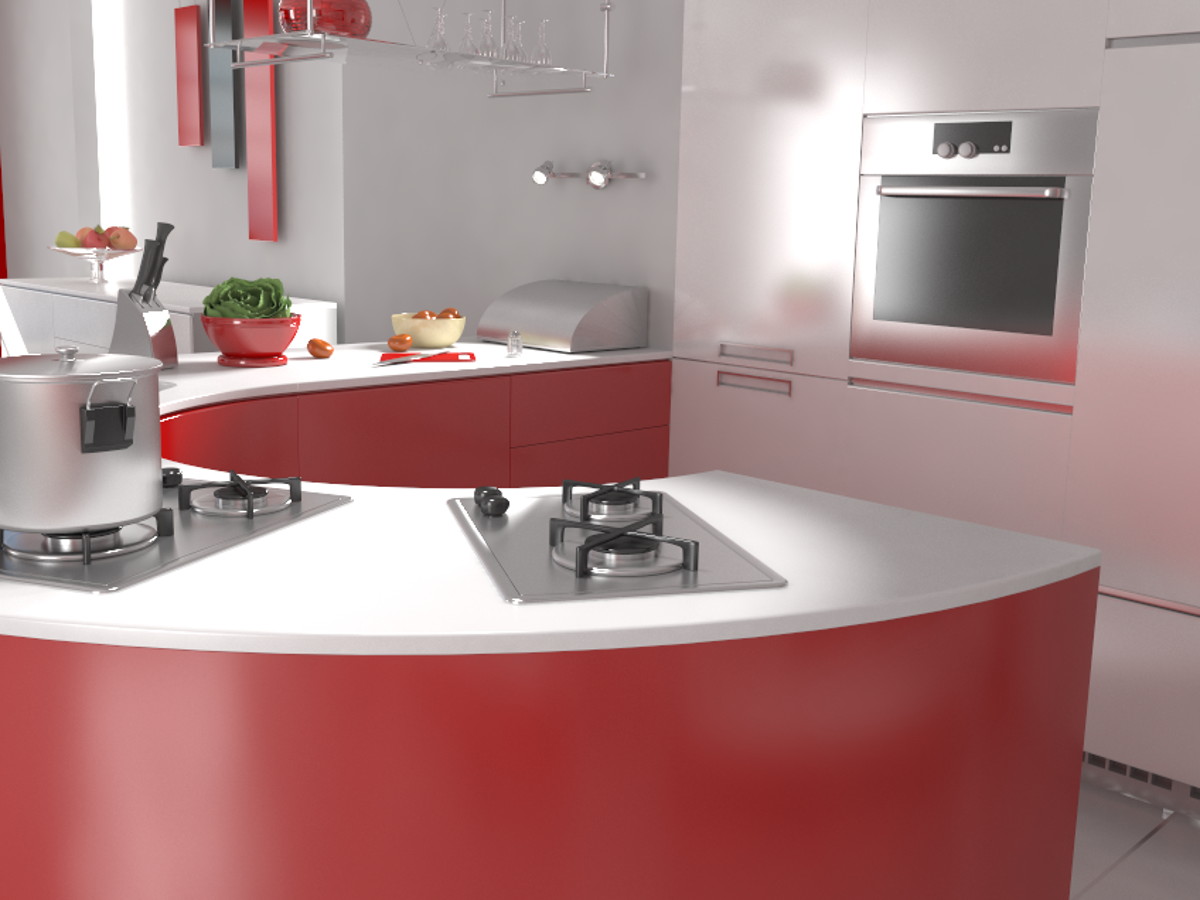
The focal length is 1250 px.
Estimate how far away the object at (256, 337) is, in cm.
298.2
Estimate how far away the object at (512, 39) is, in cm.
337.0
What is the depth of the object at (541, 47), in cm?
341.1
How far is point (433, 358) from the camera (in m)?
3.205
